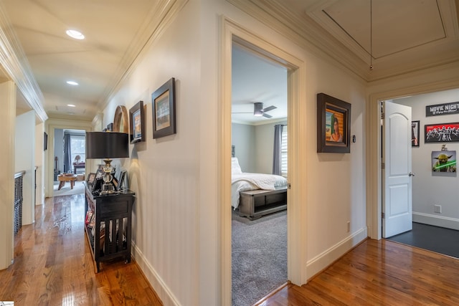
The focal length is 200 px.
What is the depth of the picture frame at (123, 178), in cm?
269.1
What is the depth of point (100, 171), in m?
3.31
